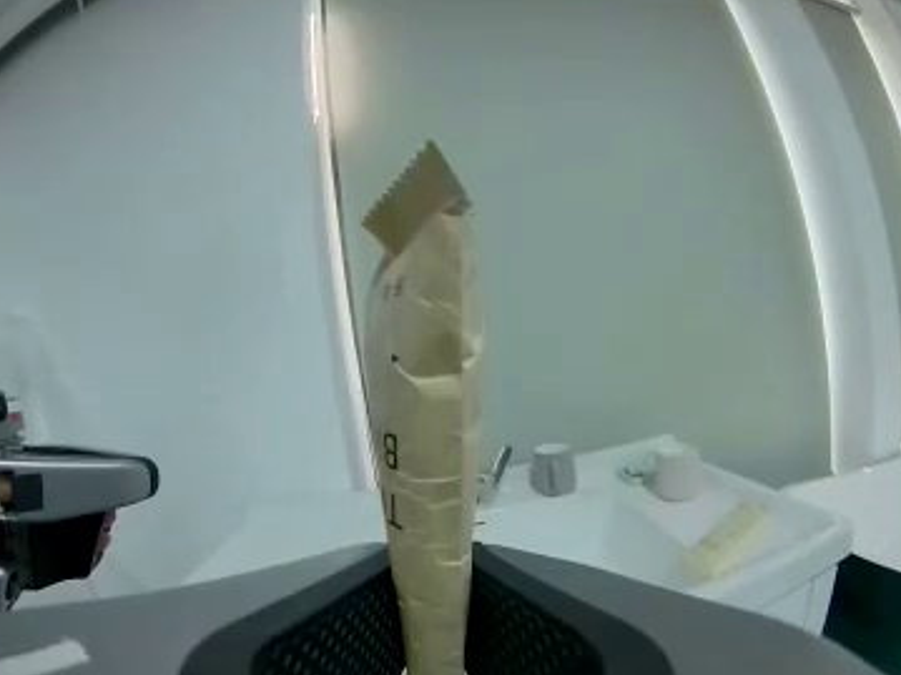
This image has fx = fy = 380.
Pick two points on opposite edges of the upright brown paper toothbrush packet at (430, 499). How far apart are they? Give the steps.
Actual span: about 2.1 cm
Endpoints: (383, 499), (476, 499)
Span in the image = 476 - 383 = 93 px
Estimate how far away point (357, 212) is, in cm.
95.7
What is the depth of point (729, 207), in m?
0.94
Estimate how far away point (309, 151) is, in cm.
80.2
